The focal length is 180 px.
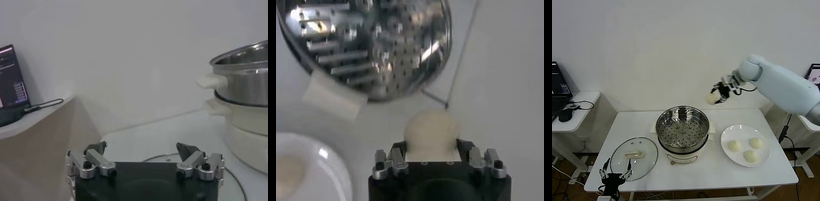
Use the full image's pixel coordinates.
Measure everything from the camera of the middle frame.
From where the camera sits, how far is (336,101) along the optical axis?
28.1 centimetres

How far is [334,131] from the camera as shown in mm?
456

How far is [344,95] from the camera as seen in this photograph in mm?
283

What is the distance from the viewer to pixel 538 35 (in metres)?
0.898

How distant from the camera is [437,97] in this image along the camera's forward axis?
603 millimetres

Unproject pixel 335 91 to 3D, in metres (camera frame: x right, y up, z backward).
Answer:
(-0.111, 0.012, -0.278)

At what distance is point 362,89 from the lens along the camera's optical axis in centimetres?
34.8

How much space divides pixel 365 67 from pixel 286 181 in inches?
11.74

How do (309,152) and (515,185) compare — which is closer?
(309,152)

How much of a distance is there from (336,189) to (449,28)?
44.8 cm

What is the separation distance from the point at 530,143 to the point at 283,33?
0.973 metres

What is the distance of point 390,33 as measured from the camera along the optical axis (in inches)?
15.19

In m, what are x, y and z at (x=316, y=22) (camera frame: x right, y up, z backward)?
(-0.160, 0.133, -0.321)

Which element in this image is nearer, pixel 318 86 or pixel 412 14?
pixel 318 86

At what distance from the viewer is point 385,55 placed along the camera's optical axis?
0.376m

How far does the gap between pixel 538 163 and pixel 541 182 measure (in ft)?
0.310

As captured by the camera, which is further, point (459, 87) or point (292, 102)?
point (459, 87)
